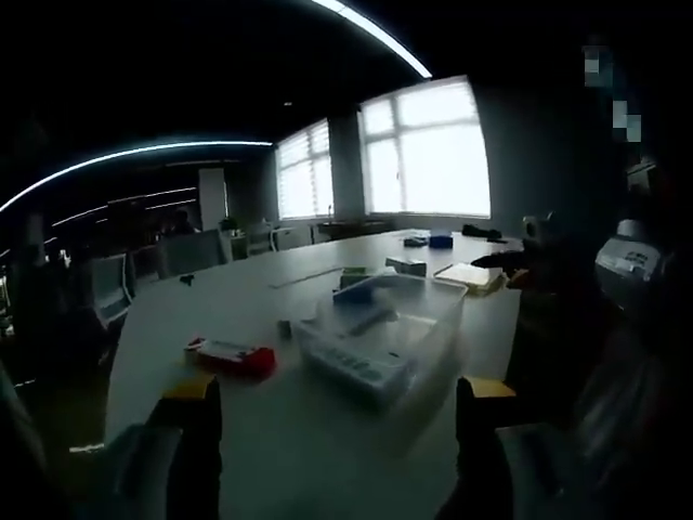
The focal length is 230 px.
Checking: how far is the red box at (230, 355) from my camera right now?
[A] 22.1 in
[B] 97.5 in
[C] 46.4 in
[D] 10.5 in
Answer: D
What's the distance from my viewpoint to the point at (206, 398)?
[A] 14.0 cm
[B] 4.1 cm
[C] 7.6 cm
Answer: C
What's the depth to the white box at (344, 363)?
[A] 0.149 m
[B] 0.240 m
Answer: B
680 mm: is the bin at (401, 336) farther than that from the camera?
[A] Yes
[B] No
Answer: B
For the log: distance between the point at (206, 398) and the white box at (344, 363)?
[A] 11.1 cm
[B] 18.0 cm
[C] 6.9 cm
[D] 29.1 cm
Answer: B
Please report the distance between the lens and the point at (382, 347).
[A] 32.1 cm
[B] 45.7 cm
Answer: A
